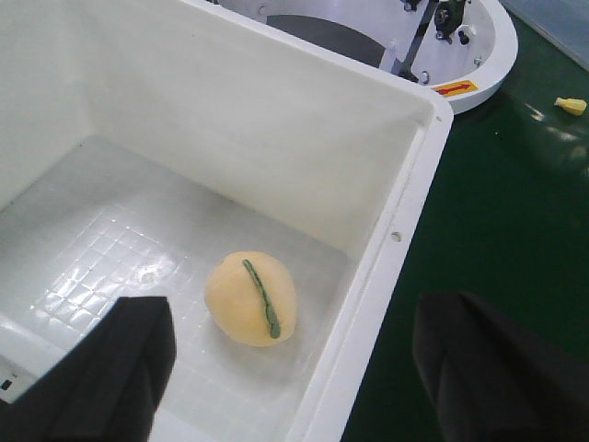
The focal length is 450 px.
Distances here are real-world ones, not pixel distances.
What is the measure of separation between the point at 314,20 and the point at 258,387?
2.733 feet

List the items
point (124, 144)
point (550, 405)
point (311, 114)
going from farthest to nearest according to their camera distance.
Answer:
point (124, 144)
point (311, 114)
point (550, 405)

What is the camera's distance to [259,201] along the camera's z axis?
0.470 metres

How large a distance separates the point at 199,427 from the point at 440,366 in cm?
31.6

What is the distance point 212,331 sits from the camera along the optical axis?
401mm

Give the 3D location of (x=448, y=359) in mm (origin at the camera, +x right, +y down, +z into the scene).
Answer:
(30, 29, 88)

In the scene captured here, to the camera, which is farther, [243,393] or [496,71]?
[496,71]

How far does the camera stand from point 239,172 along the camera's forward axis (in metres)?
0.454

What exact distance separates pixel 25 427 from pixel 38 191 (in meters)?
0.455

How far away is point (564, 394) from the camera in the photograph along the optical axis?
6.7 cm

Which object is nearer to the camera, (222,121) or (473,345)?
(473,345)

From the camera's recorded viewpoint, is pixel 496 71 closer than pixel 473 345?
No

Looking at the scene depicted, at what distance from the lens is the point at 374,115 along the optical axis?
1.114 feet

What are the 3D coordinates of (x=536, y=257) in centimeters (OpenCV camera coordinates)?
(26.0, 5.5, 49.4)

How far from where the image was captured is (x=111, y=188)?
0.479 m

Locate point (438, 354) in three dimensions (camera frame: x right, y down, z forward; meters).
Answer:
(0.029, 0.030, 0.093)

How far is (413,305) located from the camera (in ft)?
1.407

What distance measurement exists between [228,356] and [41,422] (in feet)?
1.105

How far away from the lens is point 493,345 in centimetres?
8.9

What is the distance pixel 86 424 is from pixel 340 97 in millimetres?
304

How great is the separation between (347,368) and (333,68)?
0.210 metres

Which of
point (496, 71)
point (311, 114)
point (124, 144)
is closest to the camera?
point (311, 114)

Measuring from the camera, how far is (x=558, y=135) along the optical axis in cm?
62.3
